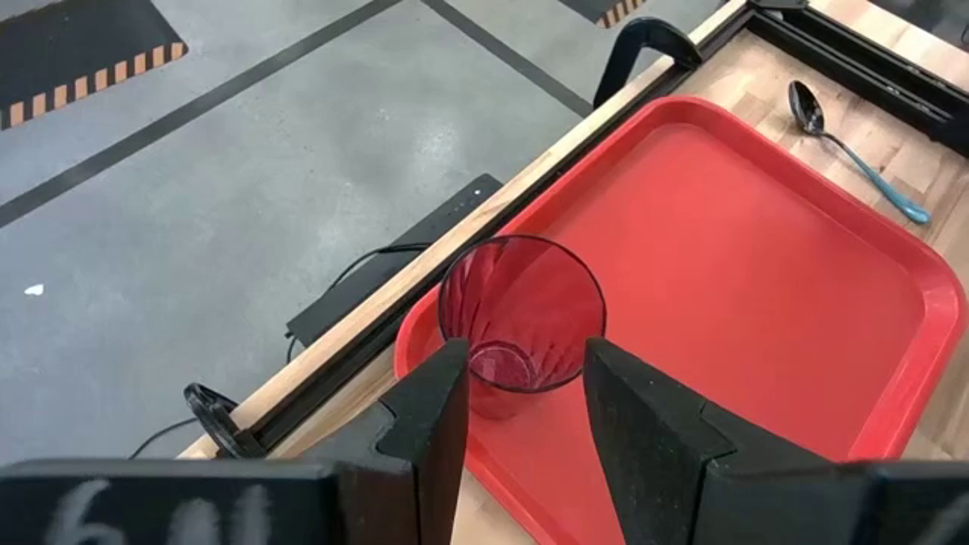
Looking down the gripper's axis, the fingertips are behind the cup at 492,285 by 7.9 in.
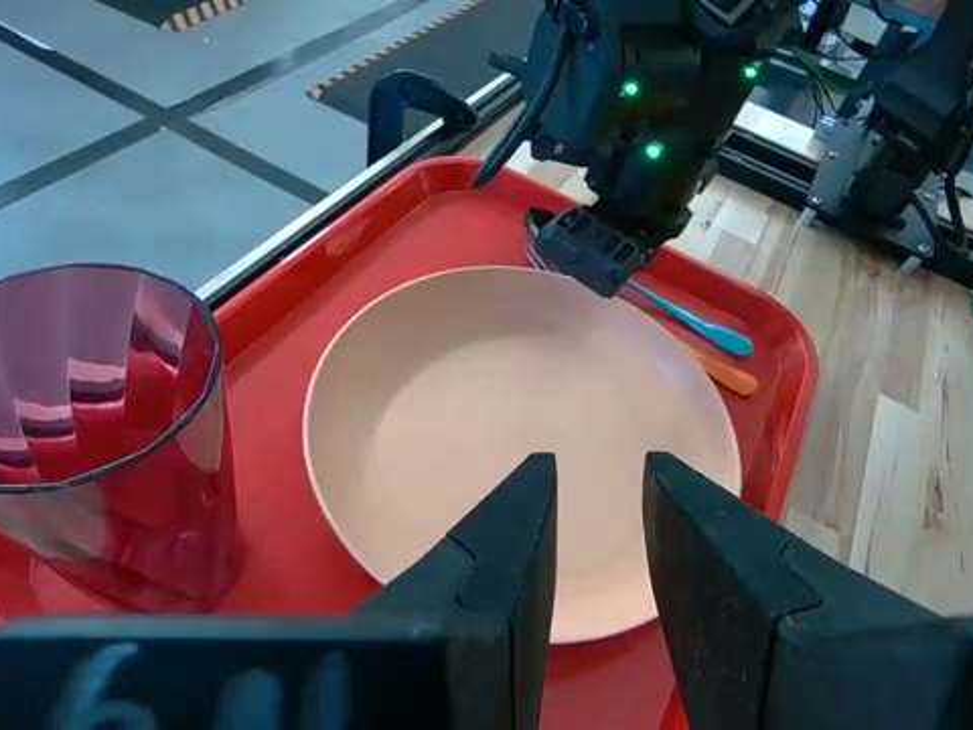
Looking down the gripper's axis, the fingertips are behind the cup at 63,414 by 5.2 in.
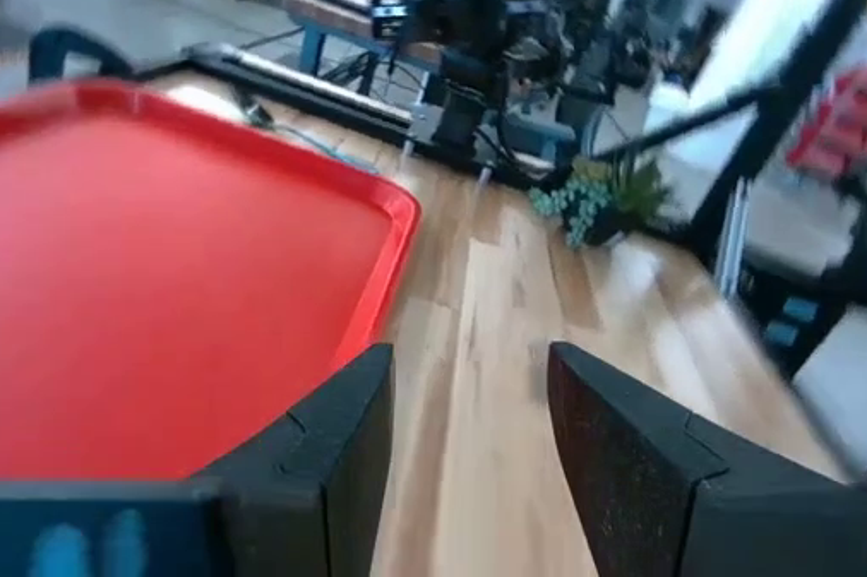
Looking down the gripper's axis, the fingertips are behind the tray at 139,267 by 9.8 in.
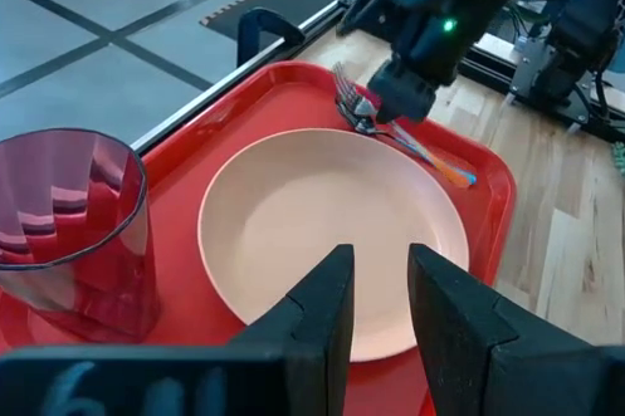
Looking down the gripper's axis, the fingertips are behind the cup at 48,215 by 5.2 in.
